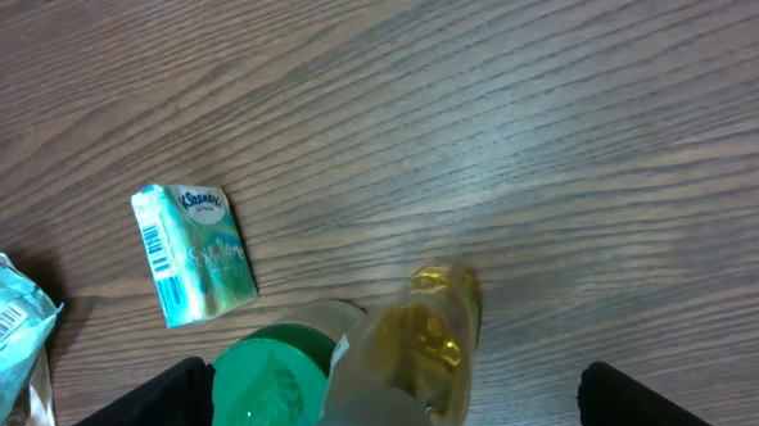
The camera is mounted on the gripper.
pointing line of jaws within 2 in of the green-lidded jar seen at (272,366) Nope
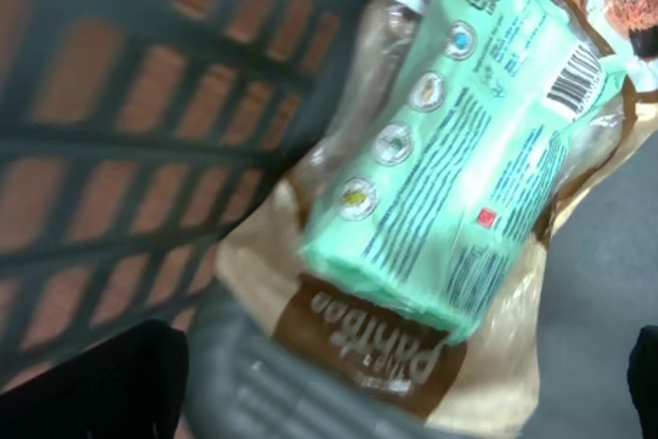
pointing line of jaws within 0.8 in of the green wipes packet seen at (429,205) Yep
